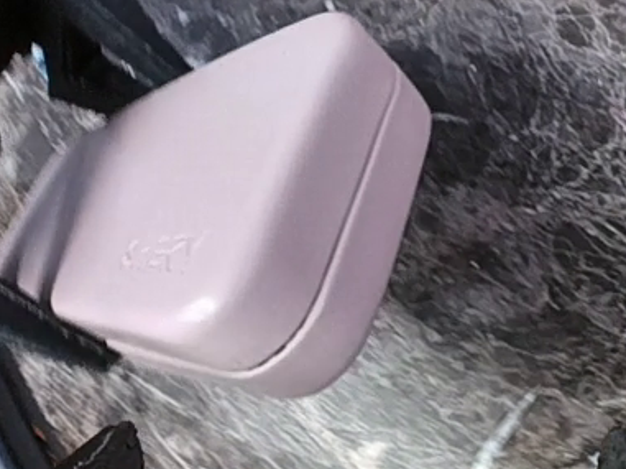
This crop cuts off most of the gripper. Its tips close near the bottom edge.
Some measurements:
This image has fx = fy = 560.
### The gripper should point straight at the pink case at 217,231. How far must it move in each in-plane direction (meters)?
left: 0.022, up: 0.047

